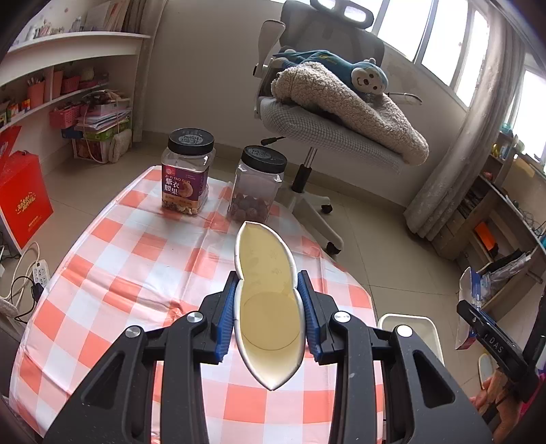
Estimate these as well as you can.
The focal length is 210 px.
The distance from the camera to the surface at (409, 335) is 2.2 inches.
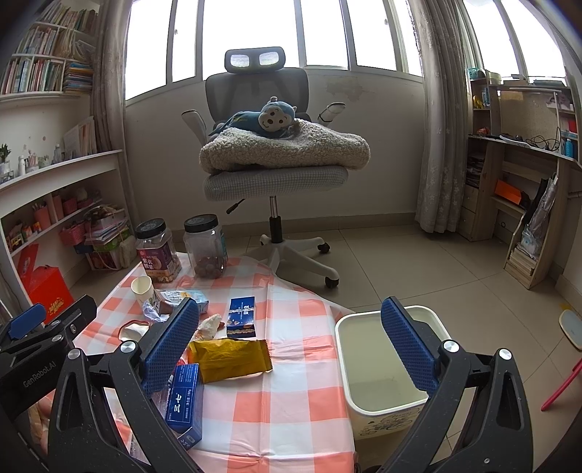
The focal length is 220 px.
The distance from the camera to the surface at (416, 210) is 54.2 inches.
